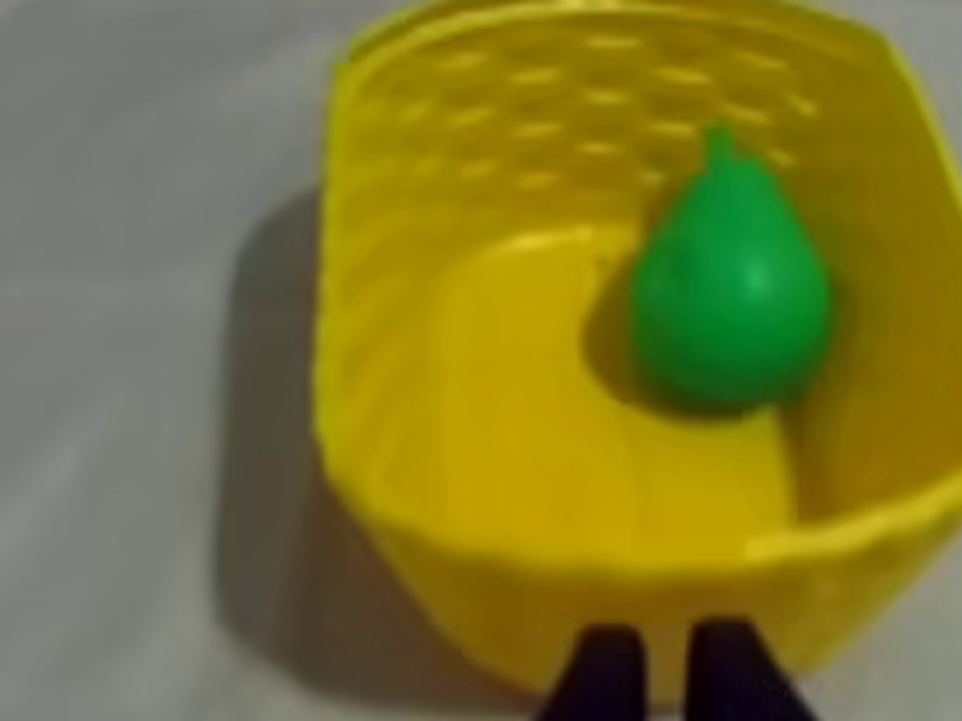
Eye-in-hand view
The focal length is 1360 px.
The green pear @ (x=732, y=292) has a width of 0.070 metres.
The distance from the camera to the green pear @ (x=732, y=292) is 0.450 metres.
